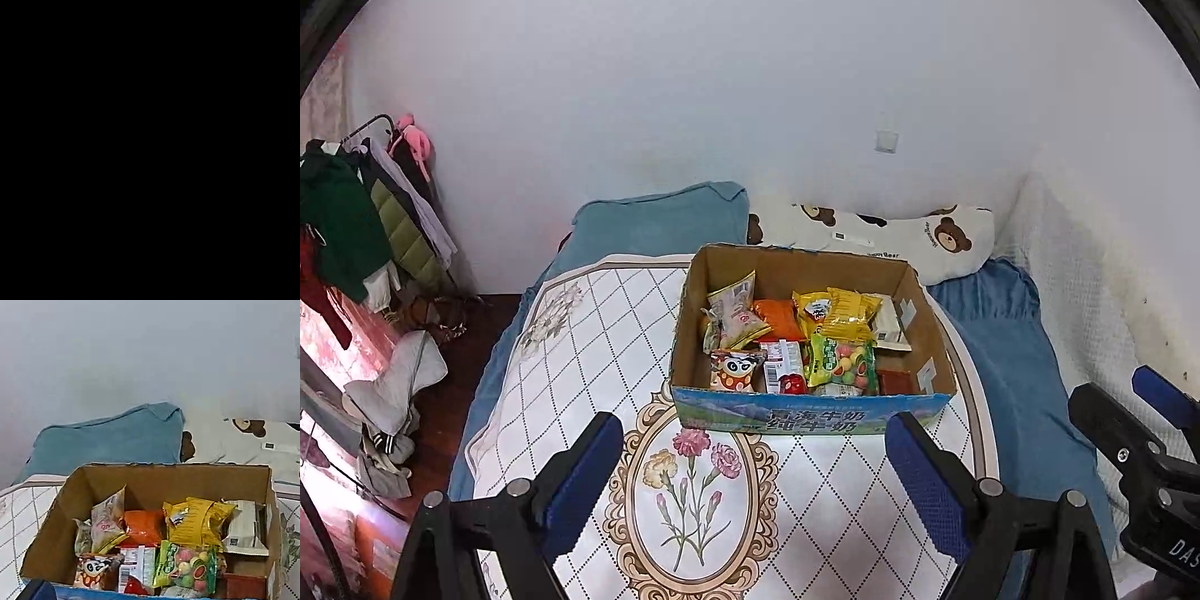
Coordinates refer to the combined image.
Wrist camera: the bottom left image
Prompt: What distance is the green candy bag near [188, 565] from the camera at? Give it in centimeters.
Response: That's 45.1 cm.

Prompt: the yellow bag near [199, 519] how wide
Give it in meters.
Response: My estimate is 0.076 m.

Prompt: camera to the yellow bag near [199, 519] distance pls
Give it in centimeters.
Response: It's roughly 48.3 cm from the lens.

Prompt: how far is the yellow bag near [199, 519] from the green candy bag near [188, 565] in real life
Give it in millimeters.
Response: I'd say 70 mm.

